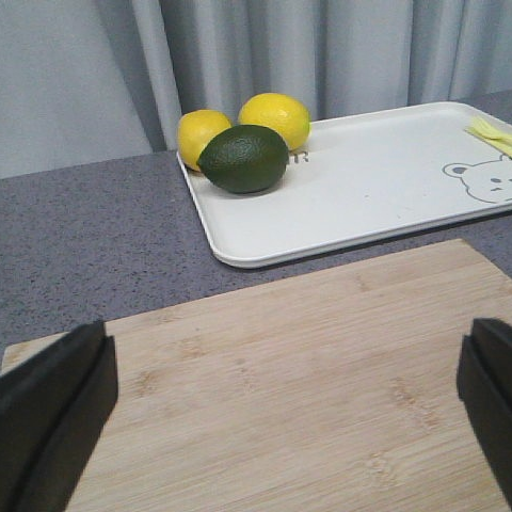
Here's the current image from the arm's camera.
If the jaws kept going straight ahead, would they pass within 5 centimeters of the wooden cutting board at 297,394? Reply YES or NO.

NO

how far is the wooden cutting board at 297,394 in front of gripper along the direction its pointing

roughly 13.7 centimeters

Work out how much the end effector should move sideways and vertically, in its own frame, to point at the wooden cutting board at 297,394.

0.8 centimeters right / 10.8 centimeters down

